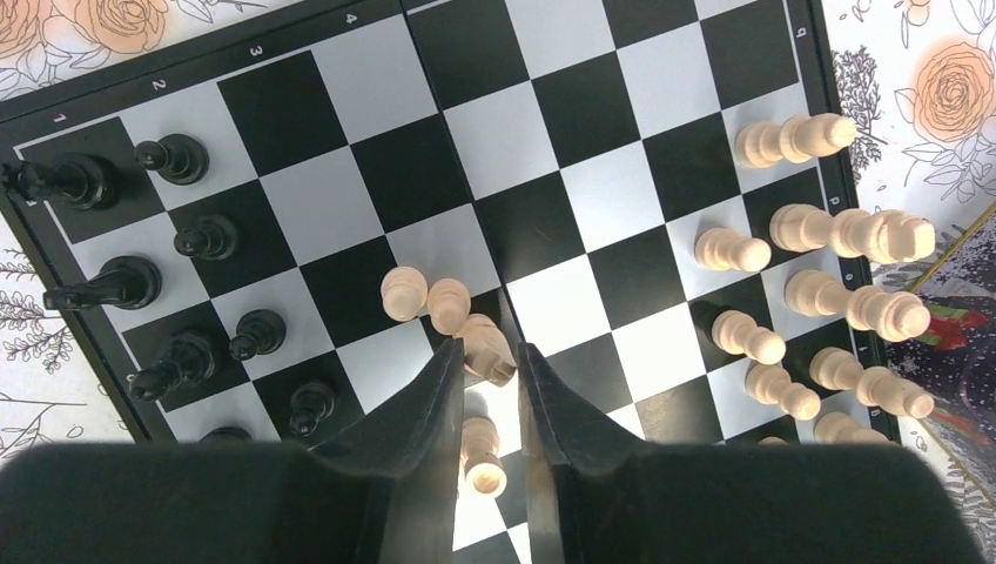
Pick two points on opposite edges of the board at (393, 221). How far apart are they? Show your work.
Actual size ~ 25.6 cm
Edges: (16, 223), (767, 221)
Apparent size = sqrt((767 - 16)**2 + (223 - 221)**2) = 751 px
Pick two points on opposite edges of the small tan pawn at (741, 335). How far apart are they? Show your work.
Actual size ~ 2.8 cm
Edges: (713, 324), (784, 352)
Apparent size = sqrt((784 - 713)**2 + (352 - 324)**2) = 76 px
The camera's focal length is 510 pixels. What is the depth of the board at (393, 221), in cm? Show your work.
Depth = focal length * actual size / apparent size = 510 * 25.6 / 751 = 17.4 cm
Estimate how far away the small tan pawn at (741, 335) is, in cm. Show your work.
Depth = focal length * actual size / apparent size = 510 * 2.8 / 76 = 18.8 cm
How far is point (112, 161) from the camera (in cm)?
15.9
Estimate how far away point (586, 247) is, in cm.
18.4
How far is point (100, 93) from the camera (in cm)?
15.5
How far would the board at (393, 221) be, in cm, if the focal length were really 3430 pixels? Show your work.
Depth = focal length * actual size / apparent size = 3430 * 25.6 / 751 = 116.9 cm
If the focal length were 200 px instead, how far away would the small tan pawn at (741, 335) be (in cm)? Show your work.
Depth = focal length * actual size / apparent size = 200 * 2.8 / 76 = 7.4 cm
